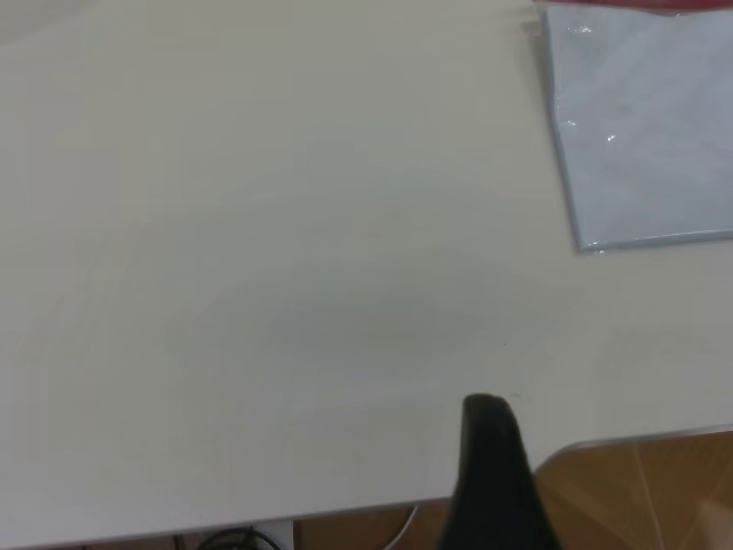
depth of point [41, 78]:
57 centimeters
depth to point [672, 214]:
50 centimeters
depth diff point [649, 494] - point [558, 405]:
86 centimeters
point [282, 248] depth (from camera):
50 centimeters
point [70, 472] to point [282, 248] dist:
20 centimeters
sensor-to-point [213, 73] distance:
56 centimeters
